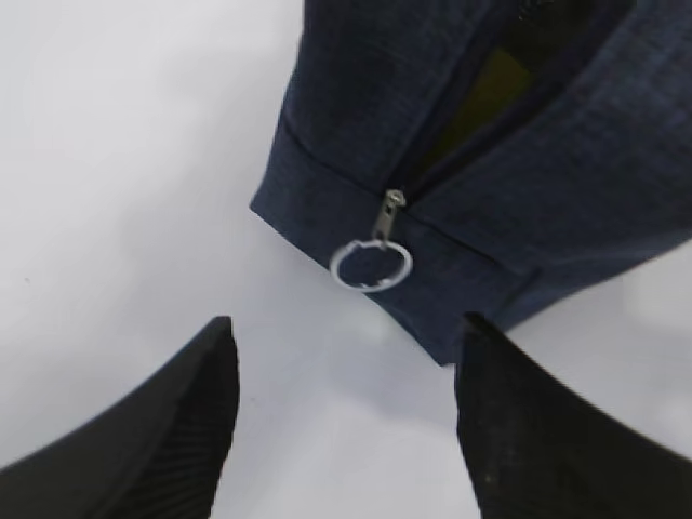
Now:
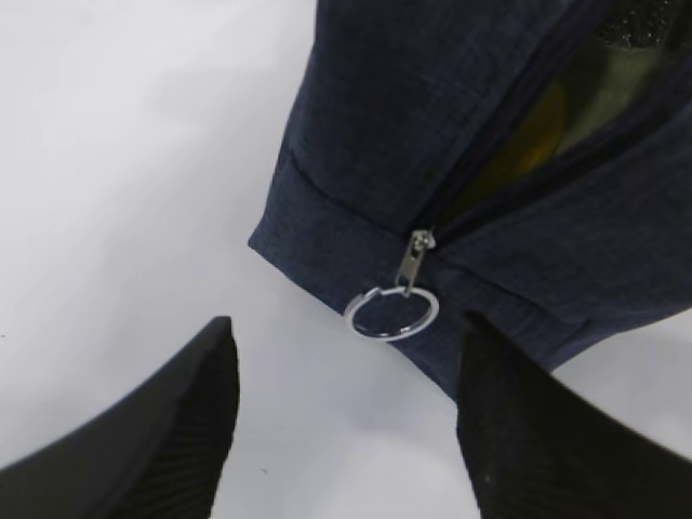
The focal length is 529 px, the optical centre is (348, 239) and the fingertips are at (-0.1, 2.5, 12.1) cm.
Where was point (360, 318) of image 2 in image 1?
[343, 269]
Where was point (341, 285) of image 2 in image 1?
[329, 241]
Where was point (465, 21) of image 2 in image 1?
[421, 5]
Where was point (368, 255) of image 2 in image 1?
[350, 212]
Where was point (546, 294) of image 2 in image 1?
[496, 247]
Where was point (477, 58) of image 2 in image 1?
[433, 40]
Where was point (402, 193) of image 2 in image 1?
[377, 156]
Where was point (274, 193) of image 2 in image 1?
[272, 158]
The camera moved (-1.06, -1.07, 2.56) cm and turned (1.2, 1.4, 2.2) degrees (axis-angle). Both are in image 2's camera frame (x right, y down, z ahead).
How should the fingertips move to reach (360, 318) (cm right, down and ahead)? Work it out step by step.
Match in image 1: (343, 269)
Lens distortion: small
With the camera's turn undone = (343, 269) rotated by (-1.2, -1.4, -2.2) degrees = (331, 281)
Disparity in y = 281 − 318 = -37 px
Pixels from centre = 281 − 239 = 42 px
Depth = (focal length × move down − pixels from centre × move ahead) / disparity = (529 × (-1.07) − 42 × 2.56) / (-37) = (-566.03 − 107.52) / (-37) = -673.55 / (-37) = 18.2 cm
Right of the camera = (x − centre x) × depth / focal length = (360 − 348) × 18.2 / 529 = 0.4 cm
Down from the camera = (y − centre y) × depth / focal length = (318 − 239) × 18.2 / 529 = 2.7 cm
From the fingertips = (right, down, depth) − fingertips = (0.4, 2.7, 18.2) − (-0.1, 2.5, 12.1) = (0.5, 0.2, 6.1) cm
Is that point where the fingertips would close? no
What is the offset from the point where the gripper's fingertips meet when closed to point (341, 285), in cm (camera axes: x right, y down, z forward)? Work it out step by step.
Match in image 1: (329, 241)
Lens distortion: small
With the camera's turn undone = (329, 241) rotated by (-1.2, -1.4, -2.2) degrees = (316, 253)
Disparity in y = 253 − 285 = -32 px
Pixels from centre = 253 − 239 = 14 px
Depth = (focal length × move down − pixels from centre × move ahead) / disparity = (529 × (-1.07) − 14 × 2.56) / (-32) = (-566.03 − 35.84) / (-32) = -601.87 / (-32) = 18.8 cm
Right of the camera = (x − centre x) × depth / focal length = (341 − 348) × 18.8 / 529 = -0.2 cm
Down from the camera = (y − centre y) × depth / focal length = (285 − 239) × 18.8 / 529 = 1.6 cm
From the fingertips = (right, down, depth) − fingertips = (-0.2, 1.6, 18.8) − (-0.1, 2.5, 12.1) = (-0.1, -0.9, 6.7) cm
Is that point where the fingertips would close? no
